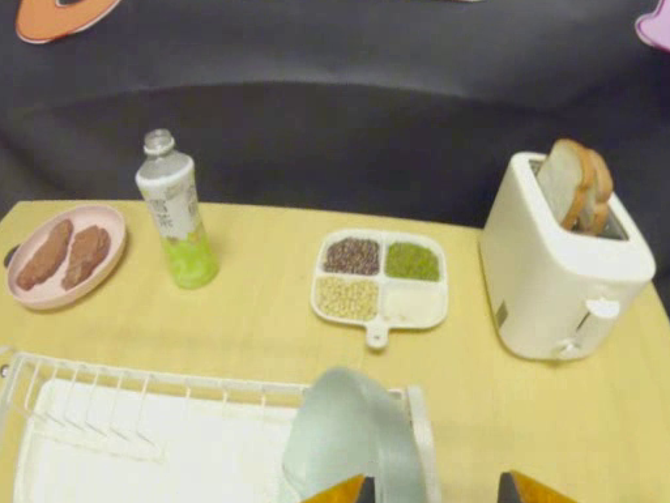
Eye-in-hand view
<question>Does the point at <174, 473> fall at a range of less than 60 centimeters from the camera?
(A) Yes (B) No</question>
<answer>(A) Yes</answer>
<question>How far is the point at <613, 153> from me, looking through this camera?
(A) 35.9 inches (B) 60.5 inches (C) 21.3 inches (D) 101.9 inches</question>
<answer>(C) 21.3 inches</answer>
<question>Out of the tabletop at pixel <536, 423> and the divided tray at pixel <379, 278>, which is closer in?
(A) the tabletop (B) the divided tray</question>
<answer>(A) the tabletop</answer>
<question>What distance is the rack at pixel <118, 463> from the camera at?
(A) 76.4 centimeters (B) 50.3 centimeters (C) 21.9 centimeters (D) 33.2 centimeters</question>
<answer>(D) 33.2 centimeters</answer>
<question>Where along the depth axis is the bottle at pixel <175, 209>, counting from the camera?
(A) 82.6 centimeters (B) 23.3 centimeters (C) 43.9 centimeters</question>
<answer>(C) 43.9 centimeters</answer>
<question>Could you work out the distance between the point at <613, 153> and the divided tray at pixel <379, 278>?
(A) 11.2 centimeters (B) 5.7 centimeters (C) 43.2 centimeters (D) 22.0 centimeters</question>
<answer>(C) 43.2 centimeters</answer>
